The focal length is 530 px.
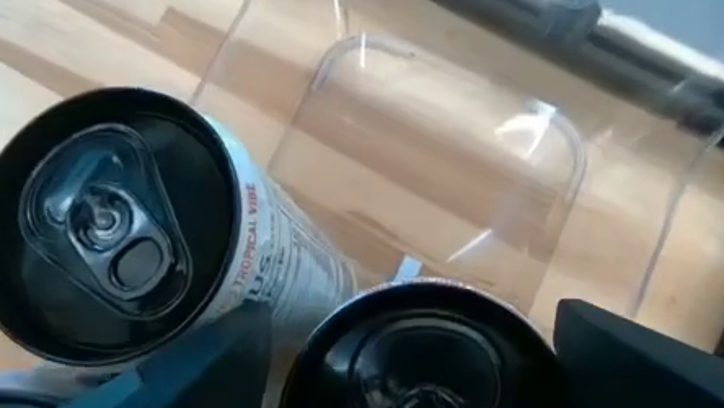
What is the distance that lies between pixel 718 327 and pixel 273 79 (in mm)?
258

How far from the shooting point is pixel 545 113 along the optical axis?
27.7cm

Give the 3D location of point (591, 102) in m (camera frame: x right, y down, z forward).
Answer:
(0.120, -0.053, 0.277)

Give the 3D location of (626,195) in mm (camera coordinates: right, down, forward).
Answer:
(135, -4, 268)

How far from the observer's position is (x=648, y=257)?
262mm

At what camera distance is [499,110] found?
278 millimetres

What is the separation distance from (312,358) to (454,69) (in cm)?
21.6

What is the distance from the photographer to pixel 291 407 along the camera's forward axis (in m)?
0.100

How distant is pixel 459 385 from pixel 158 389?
0.179 ft

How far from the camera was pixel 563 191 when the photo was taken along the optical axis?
0.269m

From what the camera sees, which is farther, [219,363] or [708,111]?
[708,111]

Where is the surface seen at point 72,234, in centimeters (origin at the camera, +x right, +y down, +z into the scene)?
(-5.7, 0.6, 10.5)

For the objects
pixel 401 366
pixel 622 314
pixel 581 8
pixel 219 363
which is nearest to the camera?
pixel 219 363

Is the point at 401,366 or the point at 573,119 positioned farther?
the point at 573,119

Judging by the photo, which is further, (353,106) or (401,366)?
(353,106)

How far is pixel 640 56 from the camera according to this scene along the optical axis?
277 mm

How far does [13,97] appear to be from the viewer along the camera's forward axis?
0.284 metres

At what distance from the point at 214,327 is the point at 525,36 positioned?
0.250m

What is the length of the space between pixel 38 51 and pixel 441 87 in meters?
0.216

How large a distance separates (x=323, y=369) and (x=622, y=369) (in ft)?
0.172

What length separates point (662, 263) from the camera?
0.261 metres

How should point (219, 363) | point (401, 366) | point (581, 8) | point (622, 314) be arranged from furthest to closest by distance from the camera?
1. point (581, 8)
2. point (622, 314)
3. point (401, 366)
4. point (219, 363)

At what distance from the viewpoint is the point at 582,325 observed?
0.304 feet
